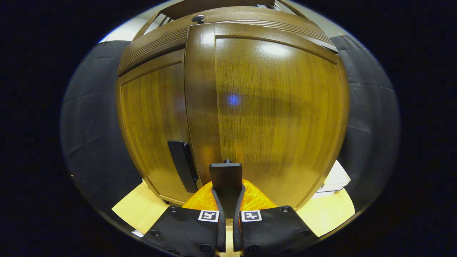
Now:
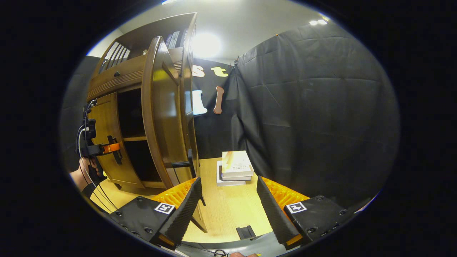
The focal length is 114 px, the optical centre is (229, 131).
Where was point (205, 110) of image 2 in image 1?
hidden
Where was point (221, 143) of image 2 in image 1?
hidden
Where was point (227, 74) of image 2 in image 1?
hidden
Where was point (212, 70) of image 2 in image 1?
hidden
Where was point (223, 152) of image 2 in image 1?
hidden
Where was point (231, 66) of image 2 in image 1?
hidden
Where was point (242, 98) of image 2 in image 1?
hidden
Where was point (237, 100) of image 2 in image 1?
hidden
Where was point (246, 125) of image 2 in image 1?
hidden
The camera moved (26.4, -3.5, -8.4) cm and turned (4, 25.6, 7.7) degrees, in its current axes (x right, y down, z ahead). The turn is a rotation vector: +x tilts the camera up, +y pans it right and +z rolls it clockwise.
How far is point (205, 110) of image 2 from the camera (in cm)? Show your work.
In image 1: hidden, so can't triangulate
Estimated depth ≈ 89.2 cm
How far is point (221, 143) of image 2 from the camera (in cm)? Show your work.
In image 1: hidden, so can't triangulate
Estimated depth ≈ 114.3 cm
